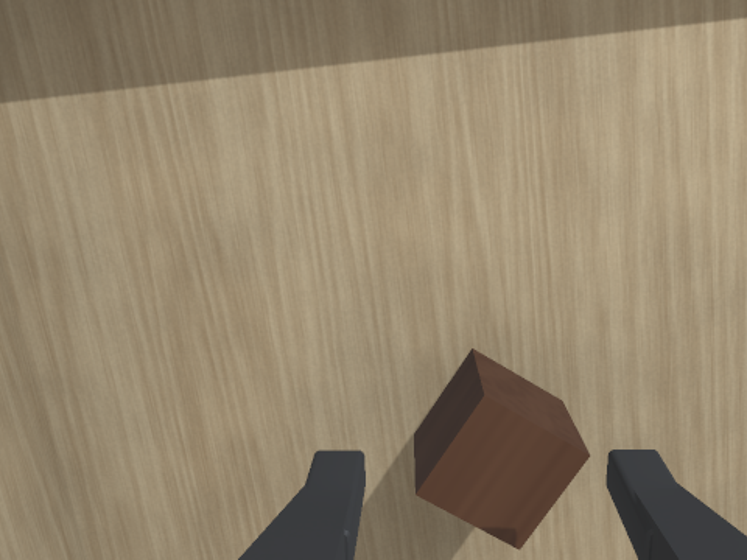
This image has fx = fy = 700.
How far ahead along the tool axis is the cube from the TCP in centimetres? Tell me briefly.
2.4 cm forward.
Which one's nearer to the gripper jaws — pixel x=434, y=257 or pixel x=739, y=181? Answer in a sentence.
The closer one is pixel x=434, y=257.
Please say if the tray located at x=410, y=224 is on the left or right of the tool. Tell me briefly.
Left, that's it.
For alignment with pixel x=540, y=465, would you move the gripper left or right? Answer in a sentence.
Pretty sure it's right.
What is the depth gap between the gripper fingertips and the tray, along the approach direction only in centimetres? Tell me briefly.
The tray: 5.2 cm.
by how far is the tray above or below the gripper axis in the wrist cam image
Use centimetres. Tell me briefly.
Just 3.4 cm up.
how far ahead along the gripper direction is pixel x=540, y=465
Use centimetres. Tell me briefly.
2.4 cm from the fingertips.
